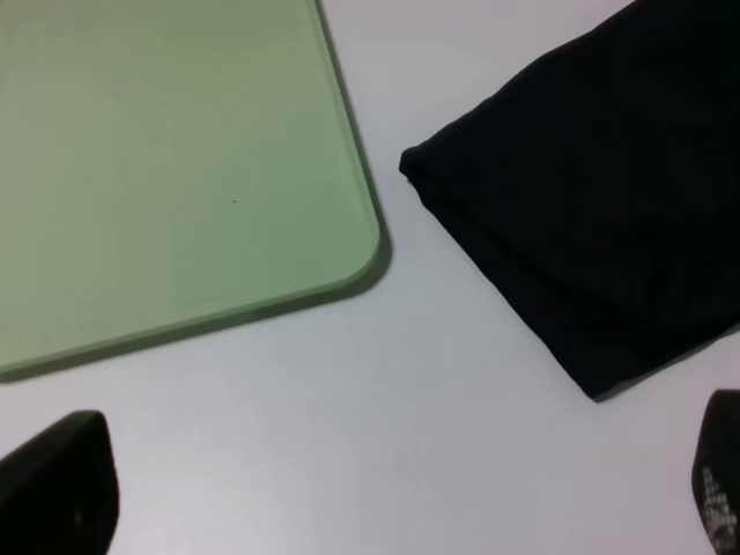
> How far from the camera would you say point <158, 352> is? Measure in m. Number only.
0.406
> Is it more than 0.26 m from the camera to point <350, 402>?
Yes.
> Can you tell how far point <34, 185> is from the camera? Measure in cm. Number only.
47.6
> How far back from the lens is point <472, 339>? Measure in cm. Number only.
39.1
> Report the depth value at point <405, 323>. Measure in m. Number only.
0.401
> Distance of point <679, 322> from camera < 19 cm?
No.
